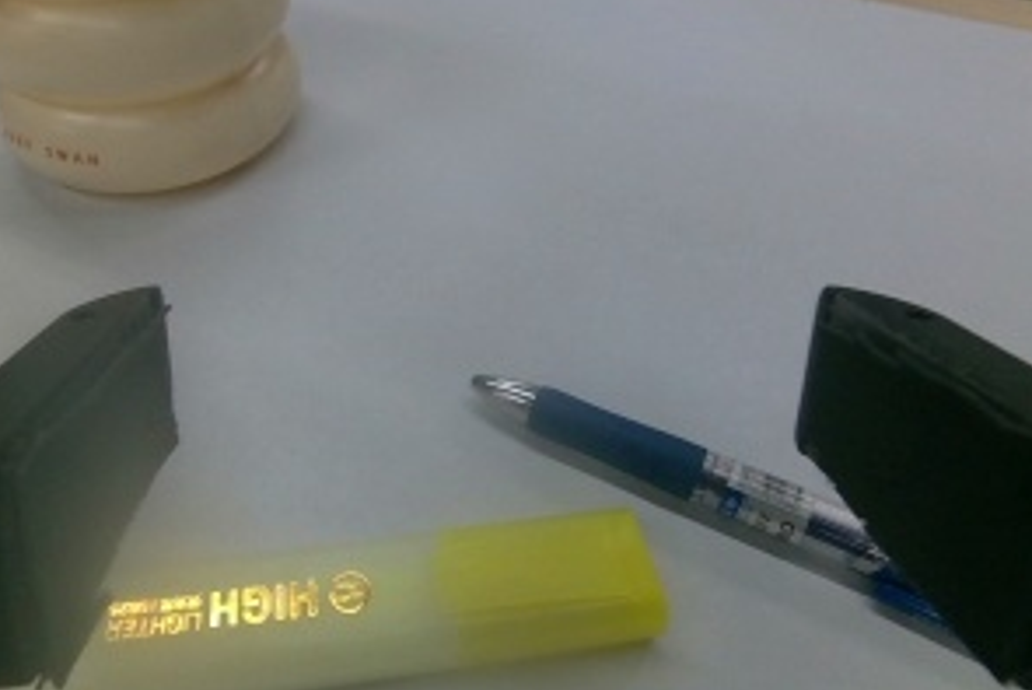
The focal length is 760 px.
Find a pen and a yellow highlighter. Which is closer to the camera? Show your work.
Pen: pixel (711, 481), depth ≈ 15.9 cm
Yellow highlighter: pixel (522, 590), depth ≈ 13.7 cm
Compare the depths: 13.7 < 15.9
Answer: yellow highlighter
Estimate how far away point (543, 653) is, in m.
0.137
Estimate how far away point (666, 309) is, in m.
0.208
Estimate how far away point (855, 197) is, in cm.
24.4
